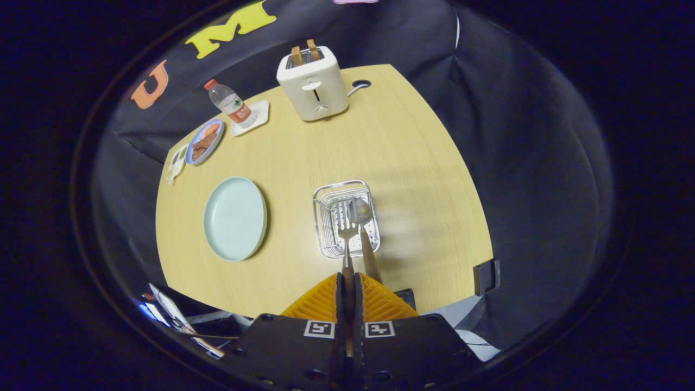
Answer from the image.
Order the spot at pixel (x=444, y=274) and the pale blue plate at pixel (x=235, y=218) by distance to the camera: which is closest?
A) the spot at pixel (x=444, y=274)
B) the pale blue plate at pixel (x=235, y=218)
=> A)
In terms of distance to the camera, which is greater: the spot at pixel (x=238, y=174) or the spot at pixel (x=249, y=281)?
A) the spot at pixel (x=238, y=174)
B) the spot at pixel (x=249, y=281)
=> A)
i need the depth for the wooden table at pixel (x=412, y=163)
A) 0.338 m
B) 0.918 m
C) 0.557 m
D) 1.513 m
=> A)
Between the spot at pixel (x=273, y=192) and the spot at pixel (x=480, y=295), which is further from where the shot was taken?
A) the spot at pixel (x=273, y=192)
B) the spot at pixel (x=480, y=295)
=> A)
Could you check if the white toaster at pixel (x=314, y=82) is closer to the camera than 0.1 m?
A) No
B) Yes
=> A)
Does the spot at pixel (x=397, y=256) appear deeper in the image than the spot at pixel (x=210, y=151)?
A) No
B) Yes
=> A)
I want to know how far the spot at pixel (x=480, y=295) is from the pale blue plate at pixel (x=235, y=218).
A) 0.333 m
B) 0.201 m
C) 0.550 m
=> C)
